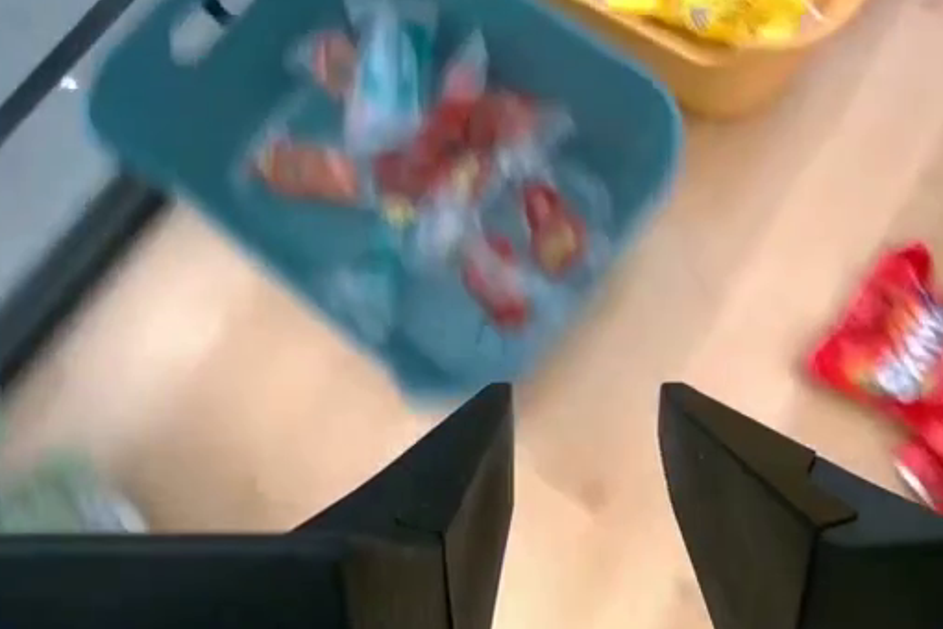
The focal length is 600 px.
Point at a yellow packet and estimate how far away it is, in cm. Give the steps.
Pixel: (738, 6)
Opposite edges: (668, 7), (814, 7)
Size in pixels = 814 − 668 = 146 px
Actual size ≈ 7.2 cm
Distance from the camera = focal length × actual size / size in pixels = 600 × 7.2 / 146 = 29.6 cm
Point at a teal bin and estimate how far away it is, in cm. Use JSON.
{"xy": [178, 111], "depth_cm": 25.3}
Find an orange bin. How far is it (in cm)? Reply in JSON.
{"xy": [725, 80], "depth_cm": 25.5}
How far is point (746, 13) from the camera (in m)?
0.277
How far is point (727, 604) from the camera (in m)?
0.080
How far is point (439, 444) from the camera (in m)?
0.081
